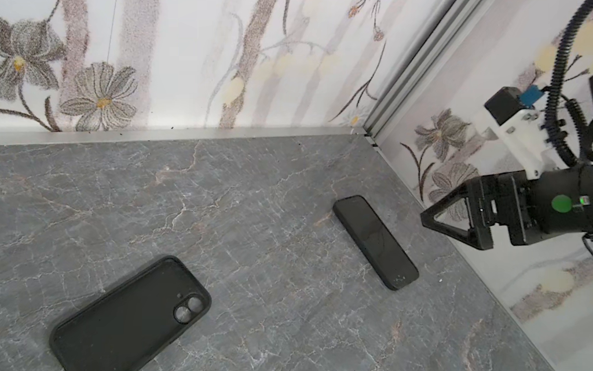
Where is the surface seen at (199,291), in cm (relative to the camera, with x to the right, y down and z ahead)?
(-10.7, 10.9, 41.0)

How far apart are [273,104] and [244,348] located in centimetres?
42.1

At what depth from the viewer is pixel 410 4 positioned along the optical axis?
729 millimetres

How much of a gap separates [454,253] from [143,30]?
59.8cm

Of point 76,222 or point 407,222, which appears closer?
point 76,222

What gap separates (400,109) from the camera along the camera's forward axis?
2.904 ft

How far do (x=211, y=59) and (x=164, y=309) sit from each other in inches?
13.42

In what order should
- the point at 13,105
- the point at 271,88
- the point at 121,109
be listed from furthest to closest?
the point at 271,88, the point at 121,109, the point at 13,105

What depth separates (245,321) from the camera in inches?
16.57

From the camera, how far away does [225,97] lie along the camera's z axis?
2.041 ft

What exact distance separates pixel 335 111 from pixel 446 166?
239 millimetres

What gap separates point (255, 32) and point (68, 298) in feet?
1.369

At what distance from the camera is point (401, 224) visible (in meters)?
0.700

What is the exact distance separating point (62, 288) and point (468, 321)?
0.554 metres

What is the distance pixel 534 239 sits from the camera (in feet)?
1.352

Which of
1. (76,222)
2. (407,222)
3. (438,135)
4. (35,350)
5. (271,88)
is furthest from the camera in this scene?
(438,135)

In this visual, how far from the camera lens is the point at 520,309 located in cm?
76.0

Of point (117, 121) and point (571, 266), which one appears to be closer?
point (117, 121)

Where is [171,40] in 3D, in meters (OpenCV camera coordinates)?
(-0.167, -0.180, 0.497)

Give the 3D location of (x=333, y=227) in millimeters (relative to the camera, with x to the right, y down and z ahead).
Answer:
(51, 60, 603)

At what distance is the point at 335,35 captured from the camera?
26.56 inches

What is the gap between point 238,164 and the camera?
58.7 cm

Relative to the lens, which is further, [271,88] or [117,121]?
[271,88]
